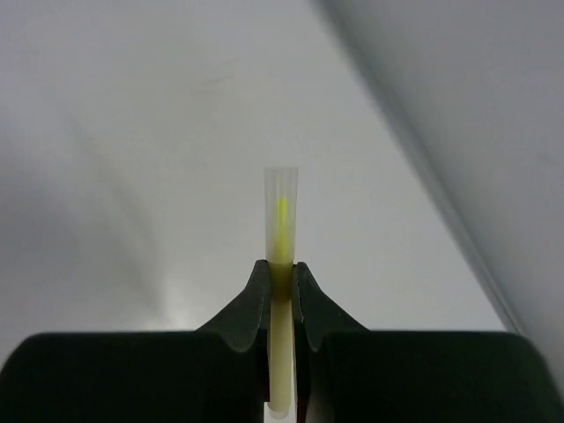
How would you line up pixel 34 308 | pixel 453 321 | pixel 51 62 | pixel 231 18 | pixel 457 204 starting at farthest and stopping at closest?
pixel 457 204
pixel 453 321
pixel 231 18
pixel 51 62
pixel 34 308

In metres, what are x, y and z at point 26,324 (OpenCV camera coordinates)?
(-0.215, 0.089, 0.282)

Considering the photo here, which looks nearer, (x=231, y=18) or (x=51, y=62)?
(x=51, y=62)

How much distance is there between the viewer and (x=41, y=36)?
0.324m

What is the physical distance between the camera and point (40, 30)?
0.324 m

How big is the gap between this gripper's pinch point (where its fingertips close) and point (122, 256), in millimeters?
235

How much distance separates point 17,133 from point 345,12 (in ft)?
1.546

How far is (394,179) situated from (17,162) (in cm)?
45.9

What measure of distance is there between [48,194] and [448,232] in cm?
55.0

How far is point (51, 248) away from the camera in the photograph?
0.299 m

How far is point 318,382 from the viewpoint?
0.054 meters

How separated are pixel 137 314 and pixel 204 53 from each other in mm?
299

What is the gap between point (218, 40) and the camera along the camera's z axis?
1.374 ft

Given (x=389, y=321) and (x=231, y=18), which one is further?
(x=389, y=321)

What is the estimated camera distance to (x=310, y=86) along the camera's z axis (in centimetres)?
47.9

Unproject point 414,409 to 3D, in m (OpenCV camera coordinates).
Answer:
(0.011, 0.016, 0.029)

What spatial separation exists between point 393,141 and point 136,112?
0.376 meters

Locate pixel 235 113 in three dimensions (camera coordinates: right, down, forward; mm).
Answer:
(-63, -122, 413)

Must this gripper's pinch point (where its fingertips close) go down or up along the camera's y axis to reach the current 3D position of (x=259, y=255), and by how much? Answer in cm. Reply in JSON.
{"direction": "down", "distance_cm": 2.3}

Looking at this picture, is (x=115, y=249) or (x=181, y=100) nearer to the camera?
(x=115, y=249)

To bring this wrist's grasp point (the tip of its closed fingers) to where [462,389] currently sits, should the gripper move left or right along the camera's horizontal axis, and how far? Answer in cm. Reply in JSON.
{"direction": "right", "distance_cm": 1.8}

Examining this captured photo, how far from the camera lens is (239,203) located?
15.52 inches

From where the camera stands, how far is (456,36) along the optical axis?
456 mm

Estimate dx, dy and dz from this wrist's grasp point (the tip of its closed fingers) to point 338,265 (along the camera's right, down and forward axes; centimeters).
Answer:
(6.8, 4.3, 29.9)

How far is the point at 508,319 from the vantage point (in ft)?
2.090

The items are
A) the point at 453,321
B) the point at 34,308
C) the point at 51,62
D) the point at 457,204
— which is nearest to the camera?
the point at 34,308

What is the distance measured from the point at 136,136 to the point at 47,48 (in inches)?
4.35
